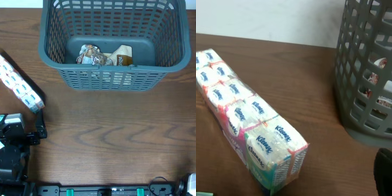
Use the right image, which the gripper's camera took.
Question: Could you work out the distance between pixel (370,49) and the long tissue pack at pixel (247,125), in inches?
Answer: 6.5 inches

Question: Could you work out the distance between pixel (214,91) and pixel (313,130), in inches?
Answer: 6.8 inches

Question: Could you work out the distance between pixel (230,87) and pixel (268,144), in inches?
Answer: 4.6 inches

Question: Could you work out the distance between pixel (207,181) and pixel (384,177), in inches?
Answer: 8.0 inches

